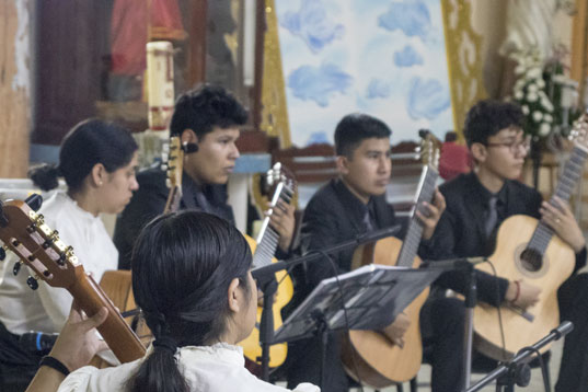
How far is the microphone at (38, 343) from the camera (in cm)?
573.7
